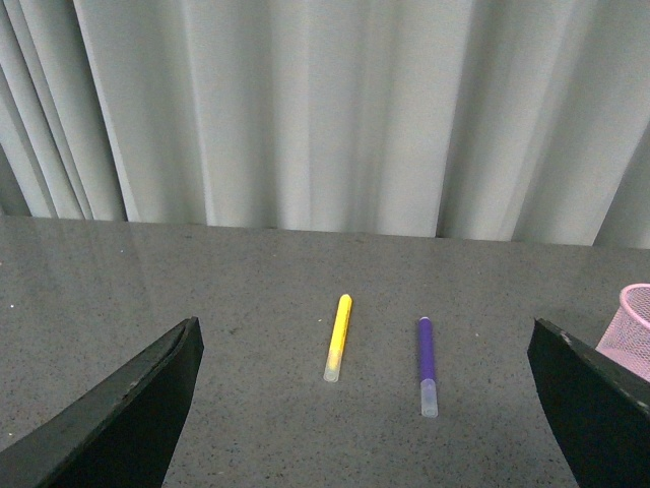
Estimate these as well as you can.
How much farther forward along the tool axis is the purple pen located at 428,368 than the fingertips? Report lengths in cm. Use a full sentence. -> The remaining forward travel before the fingers are even with the purple pen located at 428,368 is 22.8 centimeters.
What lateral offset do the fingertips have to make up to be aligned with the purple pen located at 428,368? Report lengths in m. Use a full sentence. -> Measured left/right from the fingertips, the purple pen located at 428,368 sits 0.100 meters right.
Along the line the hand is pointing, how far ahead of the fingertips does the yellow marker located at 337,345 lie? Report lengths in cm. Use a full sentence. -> The fingertips would come level with the yellow marker located at 337,345 after a forward move of 25.9 centimeters.
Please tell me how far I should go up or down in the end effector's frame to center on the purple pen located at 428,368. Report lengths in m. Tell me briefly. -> You'd move 0.251 meters down.
